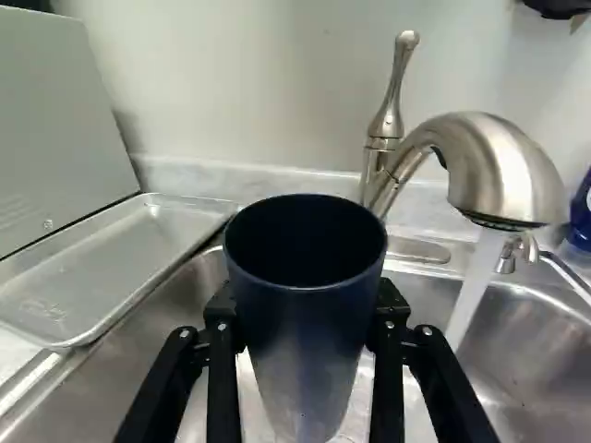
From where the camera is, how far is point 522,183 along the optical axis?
104 millimetres

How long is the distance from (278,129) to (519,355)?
52.2 cm

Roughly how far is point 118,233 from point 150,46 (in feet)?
1.123

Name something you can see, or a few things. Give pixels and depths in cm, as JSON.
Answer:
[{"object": "sink basin", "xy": [525, 341], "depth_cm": 29.7}, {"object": "faucet", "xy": [498, 174], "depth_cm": 11.0}, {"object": "metal tray", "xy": [120, 264], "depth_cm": 32.3}, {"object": "dark blue cup", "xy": [304, 323], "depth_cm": 8.5}]

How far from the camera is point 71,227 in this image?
35.3 cm

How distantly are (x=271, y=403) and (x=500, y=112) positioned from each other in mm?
475

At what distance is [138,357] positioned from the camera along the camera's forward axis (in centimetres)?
24.2

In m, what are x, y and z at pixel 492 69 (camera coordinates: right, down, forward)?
(0.272, -0.233, 0.308)

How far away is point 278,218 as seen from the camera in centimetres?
14.7

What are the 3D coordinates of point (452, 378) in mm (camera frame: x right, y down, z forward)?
(65, 64, 94)

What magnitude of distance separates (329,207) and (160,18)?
18.97 inches

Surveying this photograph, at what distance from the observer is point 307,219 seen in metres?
0.151

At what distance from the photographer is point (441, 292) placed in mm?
325

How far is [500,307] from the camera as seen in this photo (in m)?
0.311

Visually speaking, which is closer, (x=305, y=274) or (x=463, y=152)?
(x=463, y=152)

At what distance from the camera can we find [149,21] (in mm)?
364

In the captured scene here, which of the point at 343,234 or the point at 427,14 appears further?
the point at 427,14

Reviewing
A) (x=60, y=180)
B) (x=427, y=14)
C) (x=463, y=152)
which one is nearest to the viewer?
(x=463, y=152)
